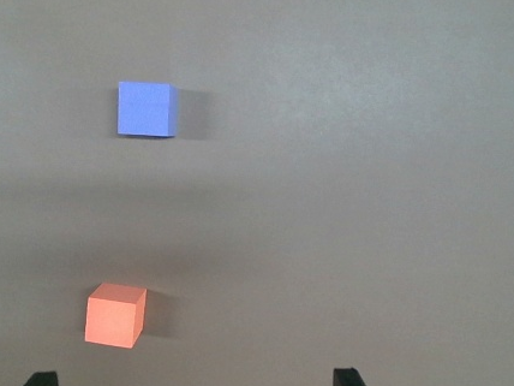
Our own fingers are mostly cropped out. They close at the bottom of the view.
* **gripper lateral delta to the orange block near (114, 315) (cm; positive means right):** -12.7
* **the purple block near (143, 107) left or right of hand:** left
* **the purple block near (143, 107) vertical alignment error from the gripper's centerline, hand camera (cm; positive means down):** -13.2
